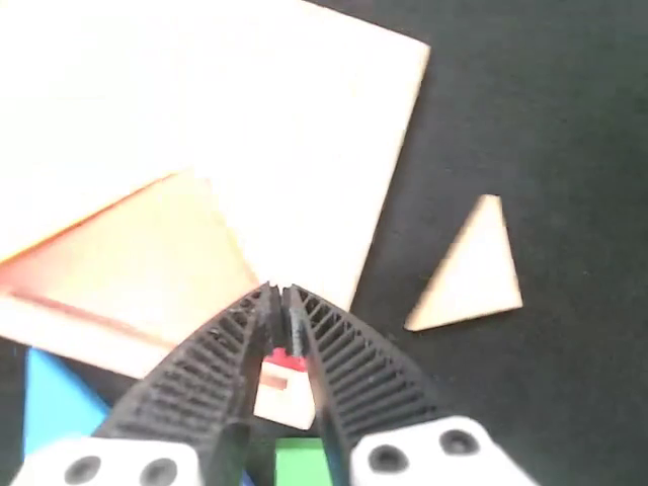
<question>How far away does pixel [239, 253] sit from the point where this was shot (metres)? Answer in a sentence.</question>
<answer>Pixel [239, 253] sits about 0.150 metres away.</answer>
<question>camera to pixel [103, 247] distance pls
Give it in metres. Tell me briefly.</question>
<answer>About 0.148 metres.</answer>
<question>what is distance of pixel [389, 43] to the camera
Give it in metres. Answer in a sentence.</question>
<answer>It's about 0.147 metres away.</answer>
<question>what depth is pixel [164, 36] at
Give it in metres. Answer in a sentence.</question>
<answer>The depth is 0.146 metres.</answer>
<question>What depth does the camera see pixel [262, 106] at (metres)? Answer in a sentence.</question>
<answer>I'd say 0.148 metres.</answer>
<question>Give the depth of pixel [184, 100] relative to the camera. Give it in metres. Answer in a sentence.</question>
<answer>It's 0.148 metres away.</answer>
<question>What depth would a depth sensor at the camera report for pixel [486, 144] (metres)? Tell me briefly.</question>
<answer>Roughly 0.151 metres.</answer>
